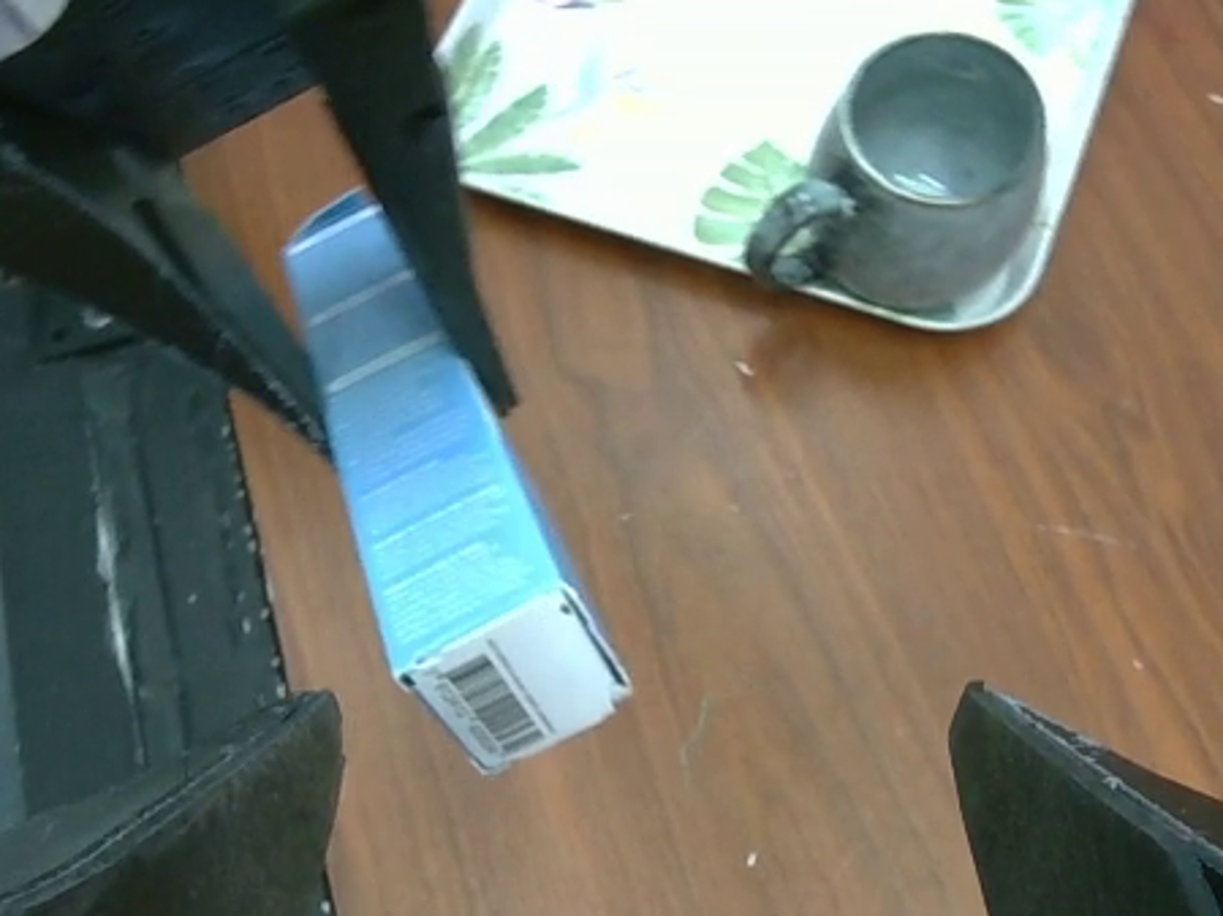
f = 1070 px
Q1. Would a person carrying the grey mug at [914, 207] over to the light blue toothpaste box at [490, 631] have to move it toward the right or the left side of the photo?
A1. left

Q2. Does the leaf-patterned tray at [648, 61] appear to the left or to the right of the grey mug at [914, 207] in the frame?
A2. left

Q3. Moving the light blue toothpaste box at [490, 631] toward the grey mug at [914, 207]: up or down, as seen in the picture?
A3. up

